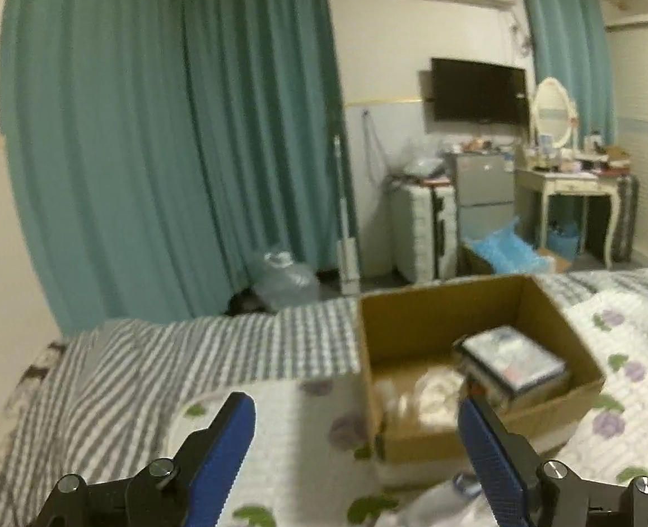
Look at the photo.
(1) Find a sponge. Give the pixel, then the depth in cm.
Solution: I can't find the sponge in this picture.
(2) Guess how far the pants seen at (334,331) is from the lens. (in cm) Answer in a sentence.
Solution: I can't spot any pants.
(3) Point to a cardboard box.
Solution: (469,326)
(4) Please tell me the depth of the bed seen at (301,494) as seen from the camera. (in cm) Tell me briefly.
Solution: About 28.0 cm from the camera.
